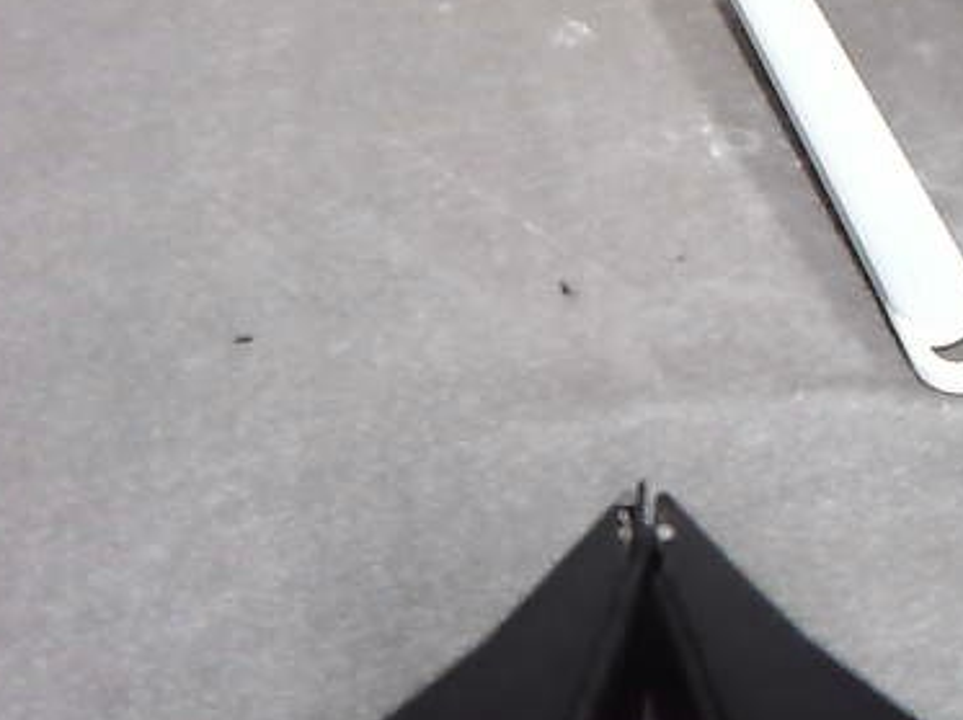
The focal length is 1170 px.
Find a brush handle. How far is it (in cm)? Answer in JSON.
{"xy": [938, 308], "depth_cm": 24.0}
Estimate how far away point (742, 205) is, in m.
0.28
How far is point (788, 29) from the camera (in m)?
0.30
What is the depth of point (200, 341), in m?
0.26
